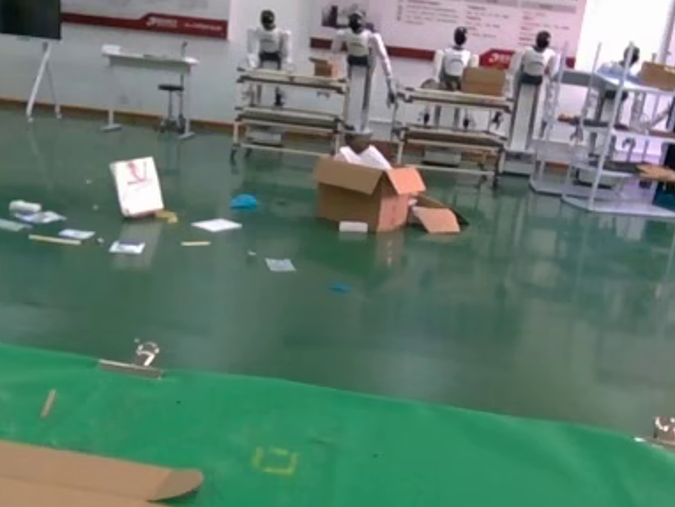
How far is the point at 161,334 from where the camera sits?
2612 millimetres

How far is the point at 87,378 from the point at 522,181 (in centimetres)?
557.2

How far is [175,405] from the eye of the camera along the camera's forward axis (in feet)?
2.315

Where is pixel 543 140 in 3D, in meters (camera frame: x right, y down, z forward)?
(1.700, -0.932, 5.736)

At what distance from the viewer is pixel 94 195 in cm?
430.1

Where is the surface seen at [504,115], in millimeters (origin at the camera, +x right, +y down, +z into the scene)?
(1403, -1156, 5849)

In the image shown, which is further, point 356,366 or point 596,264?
point 596,264

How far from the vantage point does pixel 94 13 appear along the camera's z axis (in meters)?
6.002

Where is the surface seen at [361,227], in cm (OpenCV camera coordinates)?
(14.2, -15.5, 412.8)

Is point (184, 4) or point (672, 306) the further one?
point (184, 4)

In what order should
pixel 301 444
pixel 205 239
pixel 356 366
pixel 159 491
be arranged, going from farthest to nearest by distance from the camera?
pixel 205 239, pixel 356 366, pixel 301 444, pixel 159 491

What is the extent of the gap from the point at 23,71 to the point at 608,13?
488.1 cm

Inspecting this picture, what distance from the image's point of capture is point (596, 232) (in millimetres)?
4728

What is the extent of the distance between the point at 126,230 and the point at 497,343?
2.069 meters

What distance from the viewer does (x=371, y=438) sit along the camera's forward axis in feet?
2.224

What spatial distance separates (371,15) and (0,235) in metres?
3.602

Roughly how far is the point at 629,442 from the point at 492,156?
17.813 feet

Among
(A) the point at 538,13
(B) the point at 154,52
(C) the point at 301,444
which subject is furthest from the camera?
(B) the point at 154,52

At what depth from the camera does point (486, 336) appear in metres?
2.967

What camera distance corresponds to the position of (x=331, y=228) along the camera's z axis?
429.5cm

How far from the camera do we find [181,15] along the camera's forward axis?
597.1 centimetres

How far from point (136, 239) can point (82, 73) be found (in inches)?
125.21

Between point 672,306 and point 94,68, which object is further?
point 94,68
